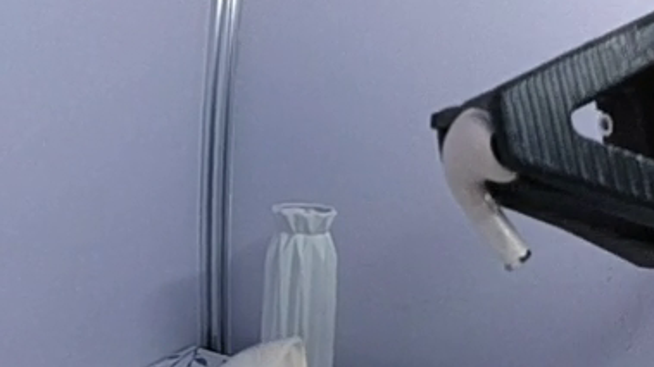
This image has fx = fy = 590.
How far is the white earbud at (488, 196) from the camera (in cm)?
11.2
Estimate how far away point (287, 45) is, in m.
0.74
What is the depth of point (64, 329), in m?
0.60
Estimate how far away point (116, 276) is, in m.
0.67
